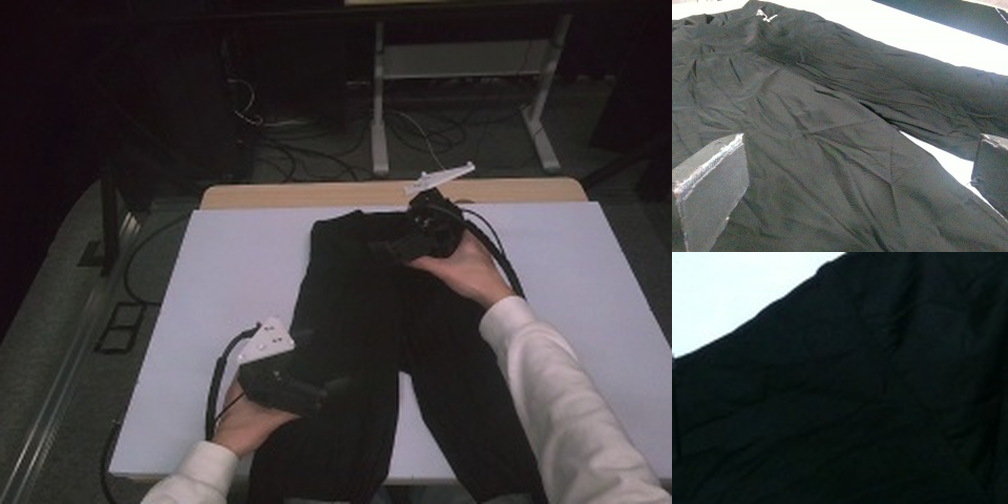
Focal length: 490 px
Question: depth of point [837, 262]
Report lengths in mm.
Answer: 256

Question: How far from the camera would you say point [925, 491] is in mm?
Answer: 204

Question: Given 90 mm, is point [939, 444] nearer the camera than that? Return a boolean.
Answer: False

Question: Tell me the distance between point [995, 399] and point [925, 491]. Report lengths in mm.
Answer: 52

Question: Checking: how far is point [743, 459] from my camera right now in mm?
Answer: 229

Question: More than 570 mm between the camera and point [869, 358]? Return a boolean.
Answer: False

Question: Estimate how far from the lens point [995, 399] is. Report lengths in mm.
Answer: 218

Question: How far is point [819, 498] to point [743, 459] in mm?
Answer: 42

